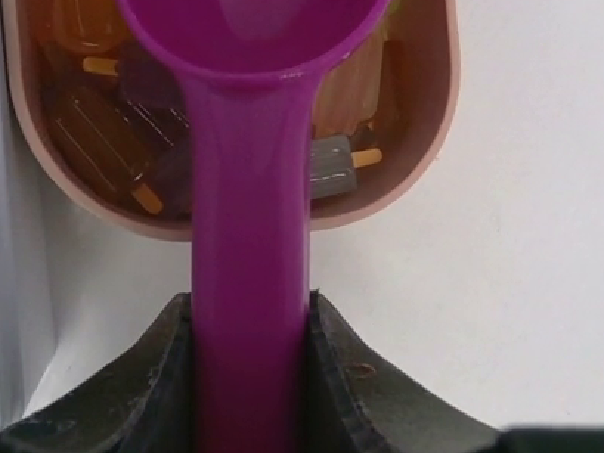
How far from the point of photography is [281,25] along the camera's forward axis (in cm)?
12.4

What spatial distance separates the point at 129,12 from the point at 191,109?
0.84 inches

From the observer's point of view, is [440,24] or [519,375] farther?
[519,375]

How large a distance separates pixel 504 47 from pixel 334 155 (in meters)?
0.082

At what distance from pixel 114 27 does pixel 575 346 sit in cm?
17.8

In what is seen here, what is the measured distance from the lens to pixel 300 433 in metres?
0.121

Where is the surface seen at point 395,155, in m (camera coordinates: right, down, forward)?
(0.023, -0.018, 0.165)

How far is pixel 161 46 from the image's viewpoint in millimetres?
117

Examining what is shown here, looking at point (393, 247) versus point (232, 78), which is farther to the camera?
point (393, 247)

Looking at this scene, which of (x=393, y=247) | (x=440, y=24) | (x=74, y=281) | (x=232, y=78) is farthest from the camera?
(x=393, y=247)

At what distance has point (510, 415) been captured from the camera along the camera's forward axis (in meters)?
0.217

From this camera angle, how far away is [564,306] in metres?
0.219

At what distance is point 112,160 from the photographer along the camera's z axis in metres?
0.150

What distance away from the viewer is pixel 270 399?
0.118 meters

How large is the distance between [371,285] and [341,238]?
0.059 feet

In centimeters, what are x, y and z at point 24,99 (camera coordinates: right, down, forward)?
(-5.9, -2.7, 13.0)

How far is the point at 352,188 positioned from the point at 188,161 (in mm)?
42

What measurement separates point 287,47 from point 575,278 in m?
0.145

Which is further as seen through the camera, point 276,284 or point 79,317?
point 79,317

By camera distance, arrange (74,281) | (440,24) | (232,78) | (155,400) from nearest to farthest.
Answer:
(155,400) → (232,78) → (440,24) → (74,281)

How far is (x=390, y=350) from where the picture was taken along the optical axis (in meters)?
0.204

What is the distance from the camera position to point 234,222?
0.391 feet

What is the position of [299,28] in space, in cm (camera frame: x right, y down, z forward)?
(-0.1, -3.8, 12.4)
